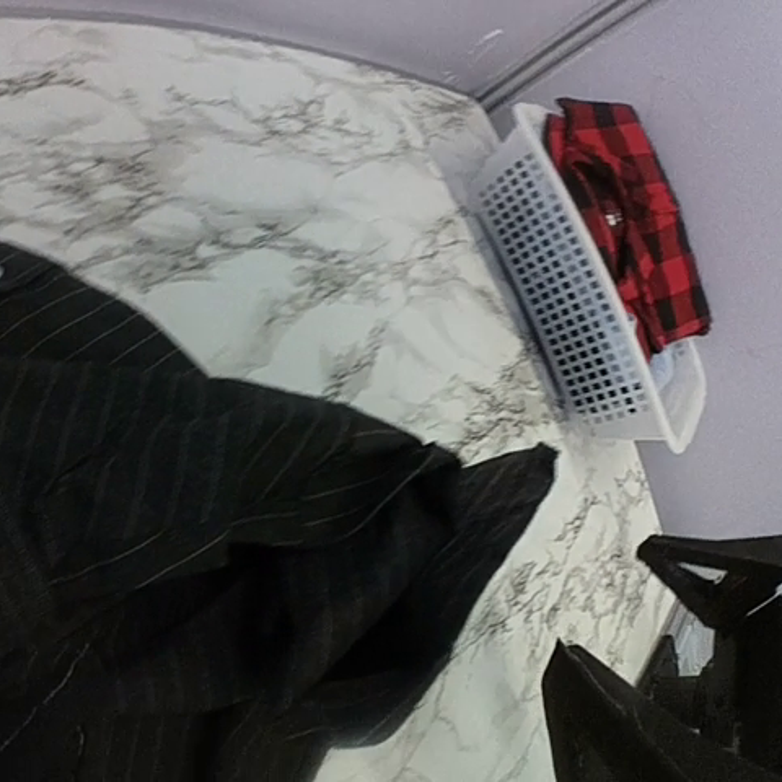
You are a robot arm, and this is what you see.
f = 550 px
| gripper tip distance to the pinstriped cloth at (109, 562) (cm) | 9 |
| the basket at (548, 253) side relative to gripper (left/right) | right |
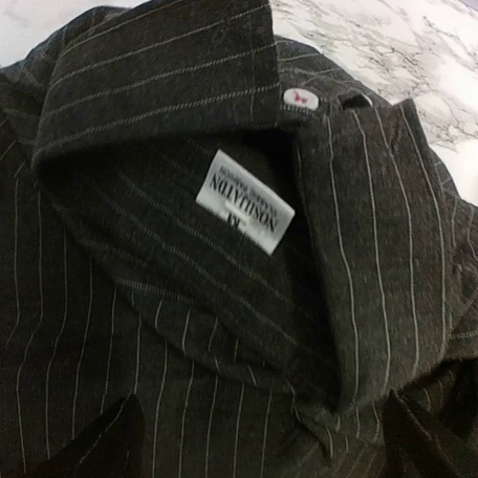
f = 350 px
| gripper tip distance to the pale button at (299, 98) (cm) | 10 |
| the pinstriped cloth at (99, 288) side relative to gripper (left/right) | left |
